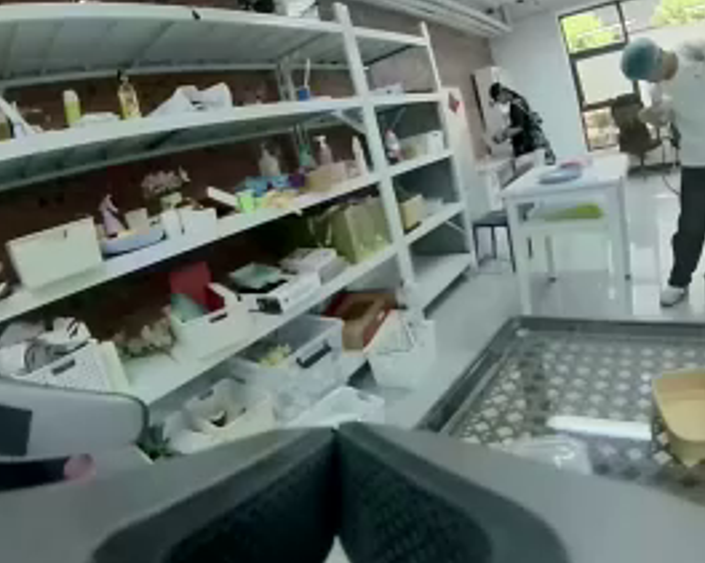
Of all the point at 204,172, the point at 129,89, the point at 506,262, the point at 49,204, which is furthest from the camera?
the point at 506,262

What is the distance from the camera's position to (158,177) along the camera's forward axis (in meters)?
1.617

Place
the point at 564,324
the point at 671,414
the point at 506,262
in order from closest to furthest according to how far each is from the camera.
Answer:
the point at 671,414 < the point at 564,324 < the point at 506,262

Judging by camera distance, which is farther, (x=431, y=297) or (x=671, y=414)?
(x=431, y=297)

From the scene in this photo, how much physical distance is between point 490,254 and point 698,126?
213.3 centimetres

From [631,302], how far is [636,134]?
13.241 feet

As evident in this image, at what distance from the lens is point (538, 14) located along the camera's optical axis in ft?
15.990

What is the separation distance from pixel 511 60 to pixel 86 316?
6.269 m

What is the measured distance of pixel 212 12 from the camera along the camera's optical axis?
4.454ft

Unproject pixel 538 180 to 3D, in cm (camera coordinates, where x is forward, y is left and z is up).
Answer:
(207.8, -102.0, 53.1)

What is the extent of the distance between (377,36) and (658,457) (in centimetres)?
249.4

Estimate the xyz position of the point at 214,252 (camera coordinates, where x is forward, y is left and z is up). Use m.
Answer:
(2.139, 0.749, 0.150)

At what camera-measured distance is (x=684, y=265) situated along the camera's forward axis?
6.494ft

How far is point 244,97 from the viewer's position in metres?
2.255

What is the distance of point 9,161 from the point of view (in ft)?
3.077

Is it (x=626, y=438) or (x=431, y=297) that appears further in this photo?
(x=431, y=297)

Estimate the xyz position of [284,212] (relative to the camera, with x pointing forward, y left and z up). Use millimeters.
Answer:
(1671, 286, 289)

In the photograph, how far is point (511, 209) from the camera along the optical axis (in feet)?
6.665

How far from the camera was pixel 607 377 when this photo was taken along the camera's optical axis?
0.731 m

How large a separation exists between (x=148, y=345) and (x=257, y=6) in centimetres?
181.4

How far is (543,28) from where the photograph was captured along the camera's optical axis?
490.7 centimetres

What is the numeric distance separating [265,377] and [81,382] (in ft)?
2.321

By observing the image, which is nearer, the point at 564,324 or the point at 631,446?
the point at 631,446
